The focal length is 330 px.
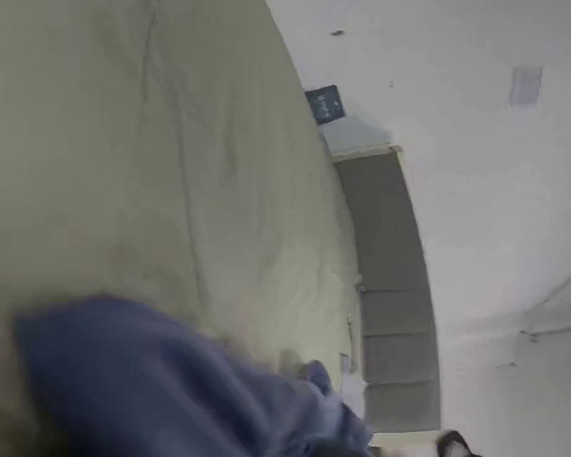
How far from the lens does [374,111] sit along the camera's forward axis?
52.51 inches

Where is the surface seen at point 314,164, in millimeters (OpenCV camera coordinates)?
(73, -158, 803)

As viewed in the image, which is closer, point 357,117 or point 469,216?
point 357,117

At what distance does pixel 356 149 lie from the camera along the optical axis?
1.510m

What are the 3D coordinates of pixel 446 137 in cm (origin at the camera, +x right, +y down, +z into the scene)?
(77.1, -45.7, 144.1)

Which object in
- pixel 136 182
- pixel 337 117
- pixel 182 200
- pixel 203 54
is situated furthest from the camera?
pixel 337 117

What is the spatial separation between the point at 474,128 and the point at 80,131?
1.659 metres

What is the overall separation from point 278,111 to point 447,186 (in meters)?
1.562

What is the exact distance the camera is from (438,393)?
3.061 feet

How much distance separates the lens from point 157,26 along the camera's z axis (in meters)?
0.171

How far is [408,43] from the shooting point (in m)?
1.046

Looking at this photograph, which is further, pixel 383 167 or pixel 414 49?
pixel 383 167

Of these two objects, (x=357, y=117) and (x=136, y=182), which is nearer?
(x=136, y=182)

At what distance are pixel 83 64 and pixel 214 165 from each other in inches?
4.88

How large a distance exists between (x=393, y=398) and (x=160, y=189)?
41.80 inches

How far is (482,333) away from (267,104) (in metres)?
4.639

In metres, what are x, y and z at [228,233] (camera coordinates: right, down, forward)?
(-0.040, 0.003, 0.230)

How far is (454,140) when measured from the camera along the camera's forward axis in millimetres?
1448

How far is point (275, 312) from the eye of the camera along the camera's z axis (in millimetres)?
315

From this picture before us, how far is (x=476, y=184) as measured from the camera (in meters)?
1.714

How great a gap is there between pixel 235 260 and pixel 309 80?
1141 mm

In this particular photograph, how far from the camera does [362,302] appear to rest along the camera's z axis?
3.668ft

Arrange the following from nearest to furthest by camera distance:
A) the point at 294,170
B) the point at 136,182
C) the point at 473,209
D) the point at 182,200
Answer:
the point at 136,182, the point at 182,200, the point at 294,170, the point at 473,209
